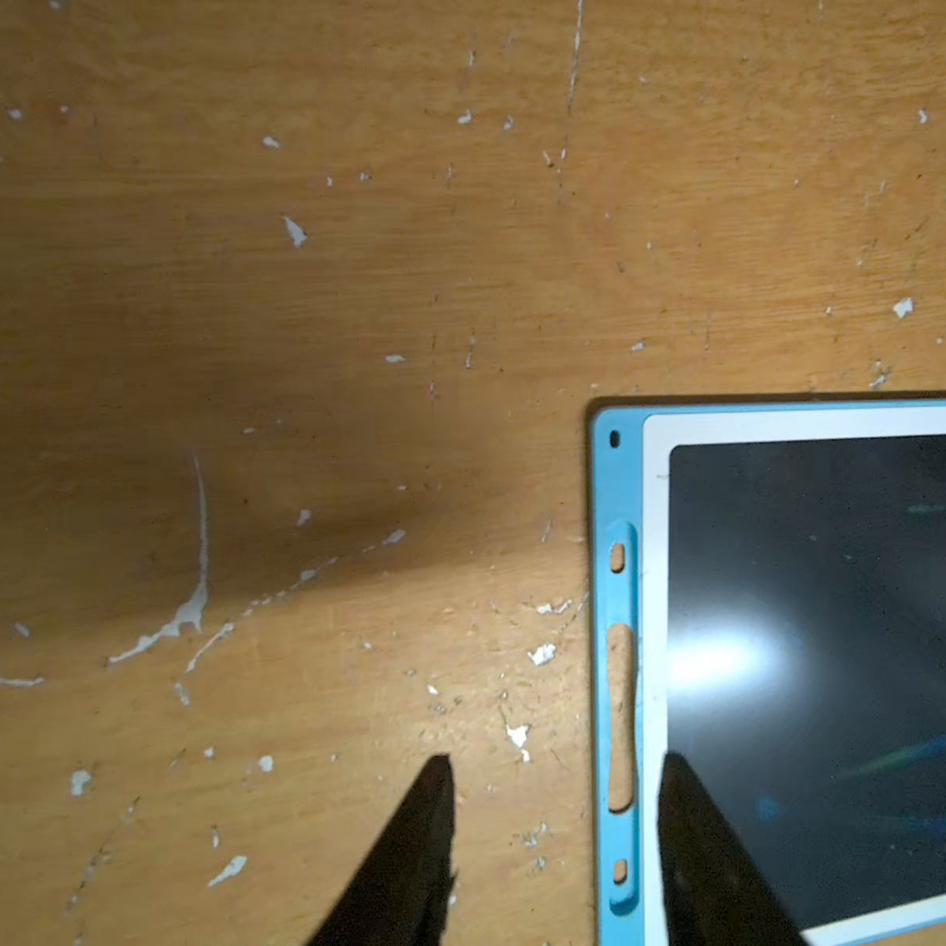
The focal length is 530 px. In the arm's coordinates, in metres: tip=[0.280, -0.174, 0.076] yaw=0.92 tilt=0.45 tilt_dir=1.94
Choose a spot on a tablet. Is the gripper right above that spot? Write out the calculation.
Tablet: pixel (923, 596)
Where the gripper would land: (490, 636)
Error right in the image ~ 0.152 m
Error up in the image ~ 0.003 m
Image right, in the arm's axes = (cos(yaw), sin(yaw)) = (cos(0.92), sin(0.92)) = (0.606, 0.796)
Image up, in the arm's axes = (-sin(yaw), cos(yaw)) = (-0.796, 0.606)
Move = error right * image right + error up * image up = 0.152 * (0.606, 0.796) + 0.003 * (-0.796, 0.606) = (0.090, 0.123) m
Goal = tip + move = (0.280, -0.174) + (0.090, 0.123) = (0.370, -0.051) m
Distance to move = sqrt(0.090**2 + 0.123**2) = 0.152 m
Lined up (within 0.02 m)? 0.152 >= 0.02, so no
